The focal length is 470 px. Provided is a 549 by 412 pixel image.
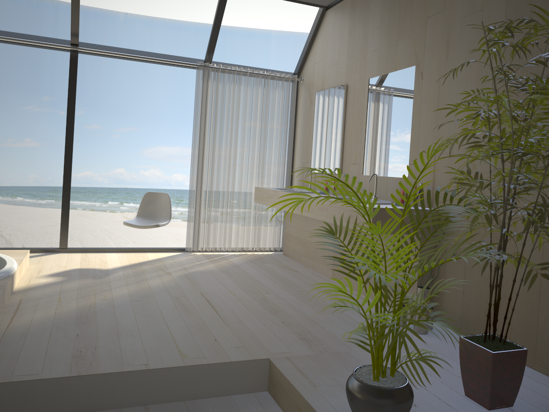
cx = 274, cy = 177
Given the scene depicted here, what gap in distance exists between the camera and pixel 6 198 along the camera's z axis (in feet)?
44.3

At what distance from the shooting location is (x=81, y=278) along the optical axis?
3.85 metres

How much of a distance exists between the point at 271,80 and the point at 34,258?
10.2 ft

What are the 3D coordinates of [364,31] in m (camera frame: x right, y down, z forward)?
(0.82, -1.34, 4.35)

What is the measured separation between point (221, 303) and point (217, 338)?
706mm

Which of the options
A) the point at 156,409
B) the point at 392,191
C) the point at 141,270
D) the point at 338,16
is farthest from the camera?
the point at 338,16

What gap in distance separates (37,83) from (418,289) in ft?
45.0

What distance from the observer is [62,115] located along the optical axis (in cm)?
1412

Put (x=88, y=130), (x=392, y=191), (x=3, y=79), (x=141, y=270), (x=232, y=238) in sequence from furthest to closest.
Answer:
(x=88, y=130) > (x=3, y=79) > (x=232, y=238) > (x=141, y=270) > (x=392, y=191)

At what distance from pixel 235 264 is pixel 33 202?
36.8 ft

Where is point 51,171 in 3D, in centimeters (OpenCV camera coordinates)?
(-661, -18, 1404)

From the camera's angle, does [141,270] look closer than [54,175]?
Yes

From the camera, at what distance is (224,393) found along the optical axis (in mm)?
2386

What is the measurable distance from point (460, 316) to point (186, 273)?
7.60 ft

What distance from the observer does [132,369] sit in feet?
7.35

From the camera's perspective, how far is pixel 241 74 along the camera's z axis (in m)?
5.32

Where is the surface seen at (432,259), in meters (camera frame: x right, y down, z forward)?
(0.60, 0.31, 1.80)

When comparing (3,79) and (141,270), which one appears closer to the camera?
(141,270)

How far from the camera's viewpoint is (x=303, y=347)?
266cm

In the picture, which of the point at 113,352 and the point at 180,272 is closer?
the point at 113,352

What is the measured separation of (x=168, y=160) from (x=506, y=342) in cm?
1382

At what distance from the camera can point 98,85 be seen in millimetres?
14495

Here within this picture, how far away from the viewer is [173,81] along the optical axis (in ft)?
49.7
